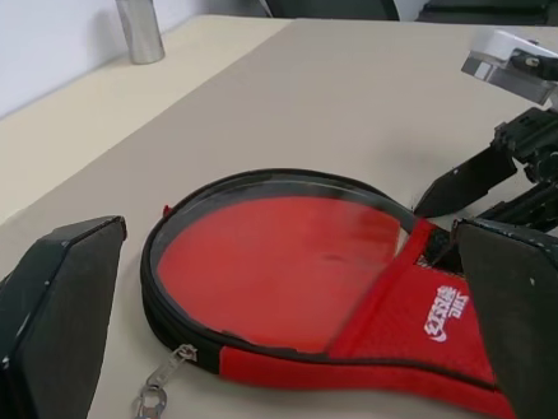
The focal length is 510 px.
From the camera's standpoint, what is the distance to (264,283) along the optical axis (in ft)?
1.00

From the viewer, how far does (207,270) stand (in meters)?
0.32

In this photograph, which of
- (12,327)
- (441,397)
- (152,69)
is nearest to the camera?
(12,327)

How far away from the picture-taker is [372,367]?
0.783 feet

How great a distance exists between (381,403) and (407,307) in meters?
0.05

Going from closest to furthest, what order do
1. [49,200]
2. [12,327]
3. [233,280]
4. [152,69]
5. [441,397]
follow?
[12,327], [441,397], [233,280], [49,200], [152,69]

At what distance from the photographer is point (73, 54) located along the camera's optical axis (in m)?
0.65

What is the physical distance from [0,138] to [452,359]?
51.1cm

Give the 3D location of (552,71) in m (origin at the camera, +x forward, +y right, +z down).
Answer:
(0.252, 0.135, -0.068)

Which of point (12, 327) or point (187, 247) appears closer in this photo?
point (12, 327)

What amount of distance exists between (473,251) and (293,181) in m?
0.28

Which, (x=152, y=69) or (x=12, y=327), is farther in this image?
(x=152, y=69)

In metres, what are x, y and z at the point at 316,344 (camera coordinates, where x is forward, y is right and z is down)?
(0.261, 0.019, 0.069)

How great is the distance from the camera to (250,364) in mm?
245

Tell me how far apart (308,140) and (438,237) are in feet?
0.56

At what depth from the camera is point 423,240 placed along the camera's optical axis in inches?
12.49

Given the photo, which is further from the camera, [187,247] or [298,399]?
[187,247]

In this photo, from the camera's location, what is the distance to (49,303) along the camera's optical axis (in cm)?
6.6

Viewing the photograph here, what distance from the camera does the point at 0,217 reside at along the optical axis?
40.4 centimetres

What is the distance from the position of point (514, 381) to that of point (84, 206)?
373 mm

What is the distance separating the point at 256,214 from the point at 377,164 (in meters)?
0.11

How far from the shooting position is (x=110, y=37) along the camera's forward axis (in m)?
0.69

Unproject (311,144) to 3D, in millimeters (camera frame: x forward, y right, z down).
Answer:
(443, 28, -57)
